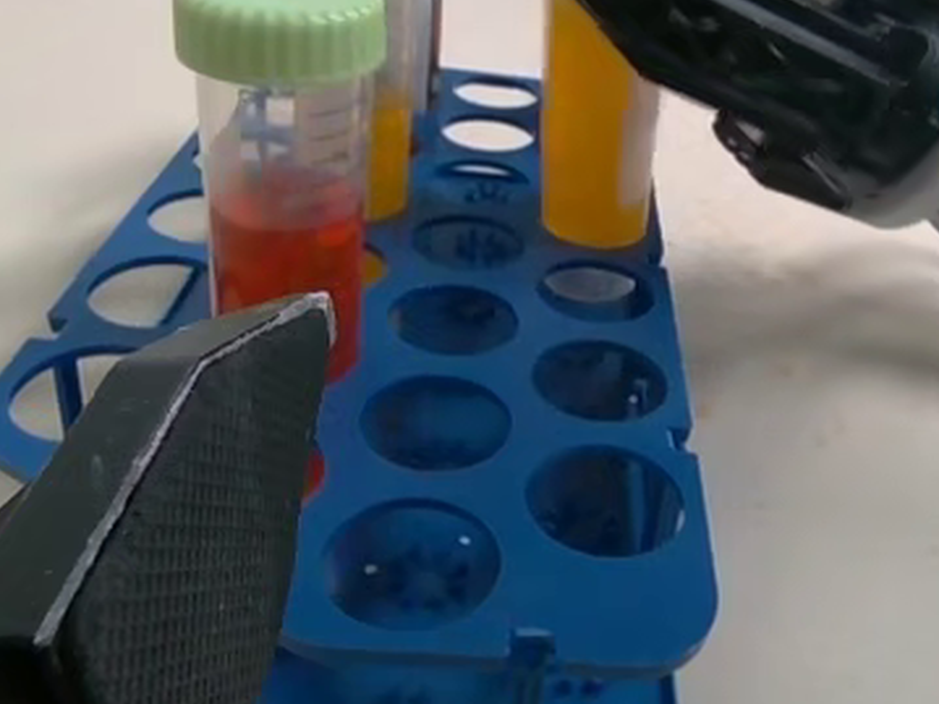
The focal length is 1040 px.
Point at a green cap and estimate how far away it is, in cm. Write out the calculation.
Pixel: (249, 24)
Opposite edges: (176, 24), (383, 24)
Size in the image = 383 - 176 = 207 px
Physical size ≈ 3.3 cm
Depth = focal length × physical size / size in the image = 1040 × 3.3 / 207 = 16.6 cm
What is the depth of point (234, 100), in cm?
16.7
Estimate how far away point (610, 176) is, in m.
0.253
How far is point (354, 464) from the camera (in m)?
0.180
